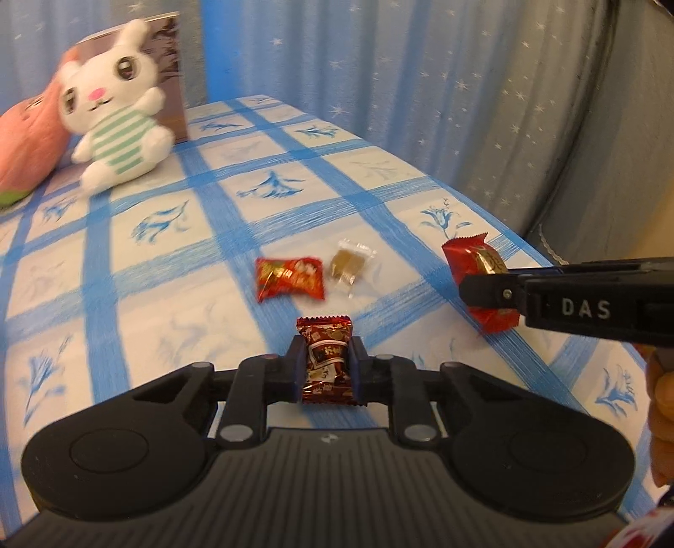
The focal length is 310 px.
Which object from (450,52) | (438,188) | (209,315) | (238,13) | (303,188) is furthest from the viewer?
(450,52)

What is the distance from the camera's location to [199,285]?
20.5 cm

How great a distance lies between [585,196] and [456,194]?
836mm

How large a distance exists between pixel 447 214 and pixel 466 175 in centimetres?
80.2

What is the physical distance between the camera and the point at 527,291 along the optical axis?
4.46 inches

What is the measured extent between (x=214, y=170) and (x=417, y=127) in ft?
2.046

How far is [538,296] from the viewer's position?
0.351ft

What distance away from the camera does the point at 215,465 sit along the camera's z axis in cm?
4.9

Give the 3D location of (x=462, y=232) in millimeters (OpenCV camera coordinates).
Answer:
(123, -32, 270)

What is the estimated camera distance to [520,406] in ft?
0.203

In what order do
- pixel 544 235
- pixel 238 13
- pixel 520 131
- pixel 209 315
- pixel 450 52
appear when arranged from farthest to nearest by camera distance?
pixel 544 235 → pixel 520 131 → pixel 450 52 → pixel 238 13 → pixel 209 315

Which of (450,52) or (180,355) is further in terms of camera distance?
(450,52)

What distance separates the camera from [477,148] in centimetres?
88.8

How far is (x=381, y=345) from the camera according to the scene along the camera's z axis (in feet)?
0.605

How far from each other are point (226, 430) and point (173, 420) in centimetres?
1.3

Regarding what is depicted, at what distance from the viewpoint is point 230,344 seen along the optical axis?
177 millimetres

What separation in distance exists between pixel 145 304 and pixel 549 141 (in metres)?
1.159

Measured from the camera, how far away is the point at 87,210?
257 millimetres

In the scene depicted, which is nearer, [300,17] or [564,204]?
[300,17]

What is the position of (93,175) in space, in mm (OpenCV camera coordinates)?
(-248, -96, 253)

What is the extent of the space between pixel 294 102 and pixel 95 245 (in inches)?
20.41

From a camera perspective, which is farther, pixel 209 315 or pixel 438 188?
pixel 438 188

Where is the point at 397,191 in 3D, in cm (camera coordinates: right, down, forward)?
(7.0, -7.6, 30.6)
